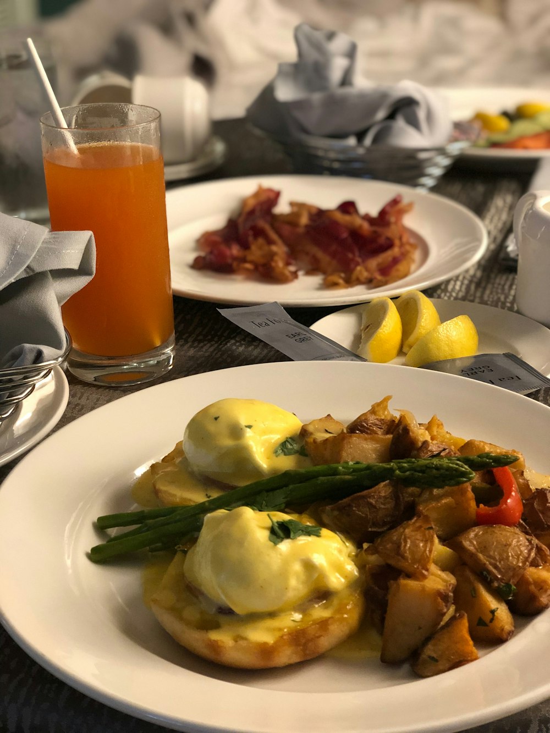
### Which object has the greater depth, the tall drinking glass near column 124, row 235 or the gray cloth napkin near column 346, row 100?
the gray cloth napkin

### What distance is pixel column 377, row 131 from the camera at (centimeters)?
~94.2 cm

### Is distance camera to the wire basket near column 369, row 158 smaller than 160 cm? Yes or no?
yes

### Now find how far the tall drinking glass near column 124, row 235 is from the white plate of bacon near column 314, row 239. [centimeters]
~18.5 cm

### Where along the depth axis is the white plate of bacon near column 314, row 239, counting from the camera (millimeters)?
~815 mm

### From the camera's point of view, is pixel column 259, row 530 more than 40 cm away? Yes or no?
yes

